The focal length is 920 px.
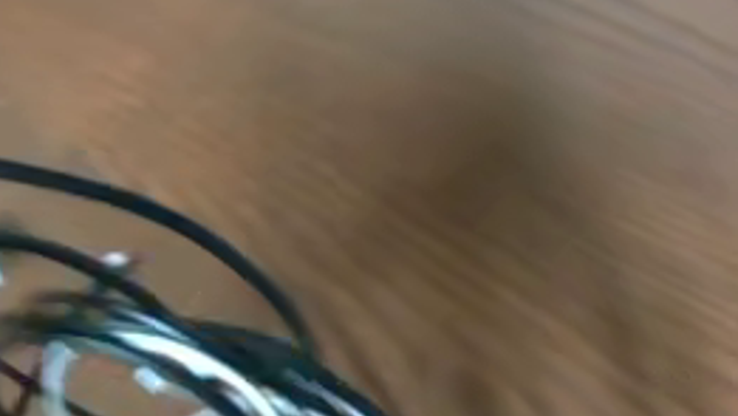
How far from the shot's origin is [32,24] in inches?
27.21

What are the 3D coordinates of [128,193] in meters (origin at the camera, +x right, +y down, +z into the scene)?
(-0.145, -0.008, 0.548)

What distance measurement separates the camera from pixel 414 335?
42.6cm

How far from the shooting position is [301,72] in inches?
21.65

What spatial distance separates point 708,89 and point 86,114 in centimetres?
38.4

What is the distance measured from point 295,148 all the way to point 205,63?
110 millimetres

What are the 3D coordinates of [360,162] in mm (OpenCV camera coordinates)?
(-5, -23, 496)

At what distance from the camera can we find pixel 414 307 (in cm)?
43.5

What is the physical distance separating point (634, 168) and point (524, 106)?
70 millimetres

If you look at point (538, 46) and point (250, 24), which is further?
point (250, 24)

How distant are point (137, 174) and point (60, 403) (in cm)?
14.9

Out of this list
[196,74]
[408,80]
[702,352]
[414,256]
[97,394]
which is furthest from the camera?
[196,74]

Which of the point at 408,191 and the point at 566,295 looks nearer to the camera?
the point at 566,295

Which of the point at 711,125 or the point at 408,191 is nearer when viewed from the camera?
the point at 711,125

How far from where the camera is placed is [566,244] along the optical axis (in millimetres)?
423

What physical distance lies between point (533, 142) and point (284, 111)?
15.3cm

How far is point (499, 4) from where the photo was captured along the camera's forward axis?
0.517 m

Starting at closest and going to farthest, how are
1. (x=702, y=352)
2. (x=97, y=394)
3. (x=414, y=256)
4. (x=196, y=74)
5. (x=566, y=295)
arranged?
1. (x=702, y=352)
2. (x=566, y=295)
3. (x=414, y=256)
4. (x=97, y=394)
5. (x=196, y=74)

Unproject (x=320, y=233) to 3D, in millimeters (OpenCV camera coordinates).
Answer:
(-26, 14, 480)

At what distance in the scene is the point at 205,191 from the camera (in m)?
0.529

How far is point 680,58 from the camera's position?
1.488ft

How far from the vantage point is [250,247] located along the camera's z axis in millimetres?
493

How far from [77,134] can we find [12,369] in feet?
0.549
